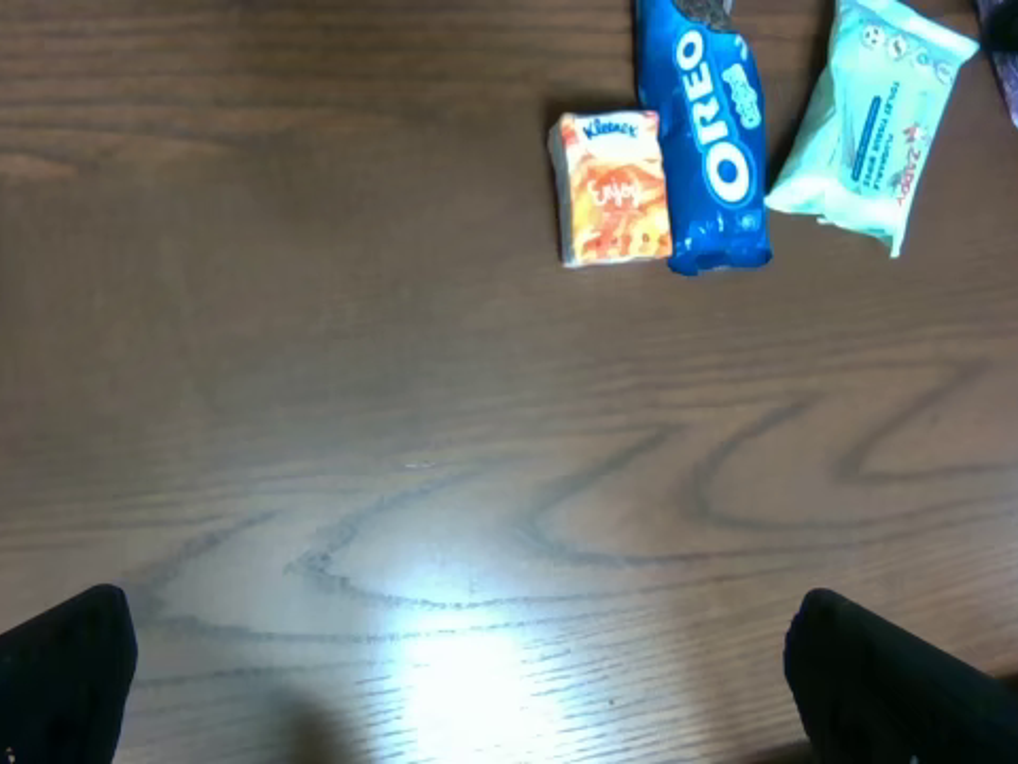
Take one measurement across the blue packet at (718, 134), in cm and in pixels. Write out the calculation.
Physical size ≈ 5.2 cm
Endpoints: (660, 138), (764, 132)
Apparent size = √((764 − 660)² + (138 − 132)²) = 104 px
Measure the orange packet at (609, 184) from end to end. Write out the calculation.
Physical size ≈ 7.2 cm
Endpoints: (602, 115), (618, 261)
Apparent size = √((618 − 602)² + (261 − 115)²) = 147 px
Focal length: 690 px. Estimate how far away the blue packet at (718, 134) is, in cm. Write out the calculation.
Distance = focal length × physical size ÷ apparent size = 690 × 5.2 ÷ 104 = 34.5 cm
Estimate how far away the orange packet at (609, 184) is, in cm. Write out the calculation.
Distance = focal length × physical size ÷ apparent size = 690 × 7.2 ÷ 147 = 33.8 cm
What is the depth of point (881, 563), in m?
0.41
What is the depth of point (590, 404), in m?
0.38
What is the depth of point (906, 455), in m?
0.41
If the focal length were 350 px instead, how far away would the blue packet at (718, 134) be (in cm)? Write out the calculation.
Distance = focal length × physical size ÷ apparent size = 350 × 5.2 ÷ 104 = 17.5 cm
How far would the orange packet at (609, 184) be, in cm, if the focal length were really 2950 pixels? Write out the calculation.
Distance = focal length × physical size ÷ apparent size = 2950 × 7.2 ÷ 147 = 144.5 cm
